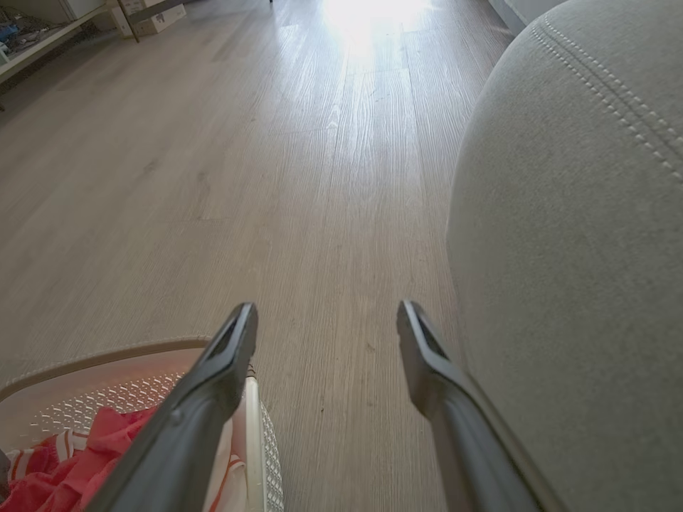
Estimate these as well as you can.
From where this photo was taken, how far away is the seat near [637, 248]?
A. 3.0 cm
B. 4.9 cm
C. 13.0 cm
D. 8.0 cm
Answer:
C
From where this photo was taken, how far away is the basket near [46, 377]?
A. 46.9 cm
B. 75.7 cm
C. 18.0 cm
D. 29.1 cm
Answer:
D
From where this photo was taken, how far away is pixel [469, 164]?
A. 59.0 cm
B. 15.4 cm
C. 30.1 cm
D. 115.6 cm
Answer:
C
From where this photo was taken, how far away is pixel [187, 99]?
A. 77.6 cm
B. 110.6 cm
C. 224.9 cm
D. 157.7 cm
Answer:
B
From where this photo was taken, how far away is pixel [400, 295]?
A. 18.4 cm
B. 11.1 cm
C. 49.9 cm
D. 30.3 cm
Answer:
C
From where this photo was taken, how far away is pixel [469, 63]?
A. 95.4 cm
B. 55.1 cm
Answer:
A
